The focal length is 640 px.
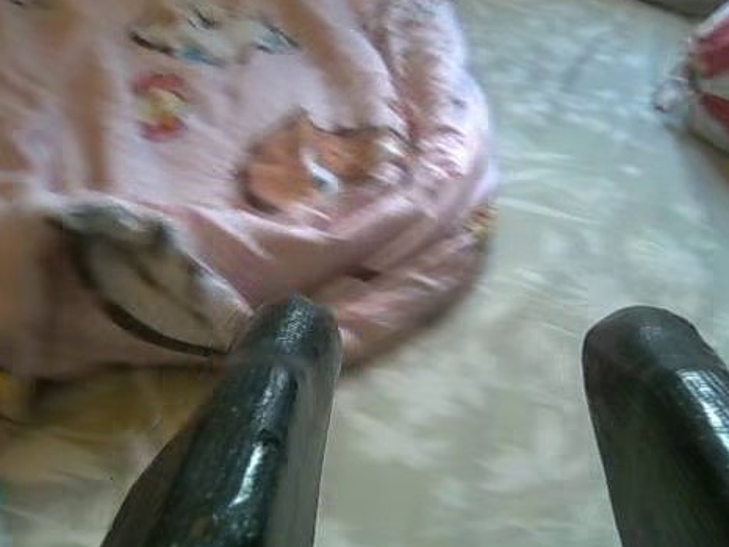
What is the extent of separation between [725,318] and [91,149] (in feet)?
1.954

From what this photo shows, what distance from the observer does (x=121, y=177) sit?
0.567 m

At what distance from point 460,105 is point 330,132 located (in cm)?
14.3

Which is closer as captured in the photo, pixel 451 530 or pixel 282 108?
pixel 451 530

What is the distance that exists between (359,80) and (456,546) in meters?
0.542

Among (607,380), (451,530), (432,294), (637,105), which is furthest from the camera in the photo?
(637,105)

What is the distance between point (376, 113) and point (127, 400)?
39.8 cm

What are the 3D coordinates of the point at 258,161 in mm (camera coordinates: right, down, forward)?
(-100, -107, 621)

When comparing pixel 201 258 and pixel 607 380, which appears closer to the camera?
pixel 607 380

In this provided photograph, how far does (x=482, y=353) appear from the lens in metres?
0.488

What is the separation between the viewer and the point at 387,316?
18.89 inches

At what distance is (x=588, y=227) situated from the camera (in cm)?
63.1

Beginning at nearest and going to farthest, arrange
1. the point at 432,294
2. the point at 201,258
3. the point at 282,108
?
the point at 201,258 → the point at 432,294 → the point at 282,108

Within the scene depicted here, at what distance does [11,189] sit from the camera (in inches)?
21.30

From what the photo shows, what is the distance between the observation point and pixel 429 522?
1.240 ft

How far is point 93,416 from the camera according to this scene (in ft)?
1.362

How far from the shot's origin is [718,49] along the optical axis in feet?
2.399

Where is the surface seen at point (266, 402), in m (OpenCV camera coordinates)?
(-0.011, 0.014, 0.069)

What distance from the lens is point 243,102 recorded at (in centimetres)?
71.0

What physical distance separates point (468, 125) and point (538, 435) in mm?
346

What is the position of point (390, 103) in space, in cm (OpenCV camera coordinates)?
(2.8, -18.4, 69.5)

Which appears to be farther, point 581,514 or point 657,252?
point 657,252

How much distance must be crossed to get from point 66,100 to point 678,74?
2.427 feet
